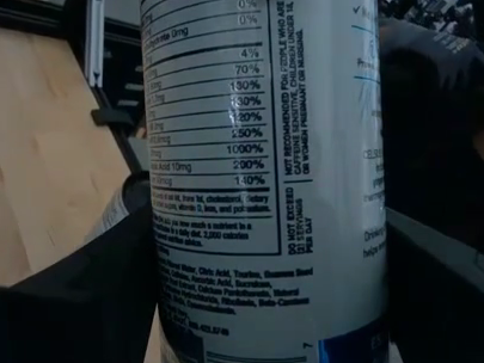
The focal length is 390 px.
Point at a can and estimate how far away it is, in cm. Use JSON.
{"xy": [262, 68], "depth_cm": 7.1}
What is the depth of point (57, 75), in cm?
55.6
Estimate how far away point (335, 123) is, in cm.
7.4
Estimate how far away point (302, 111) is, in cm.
7.2
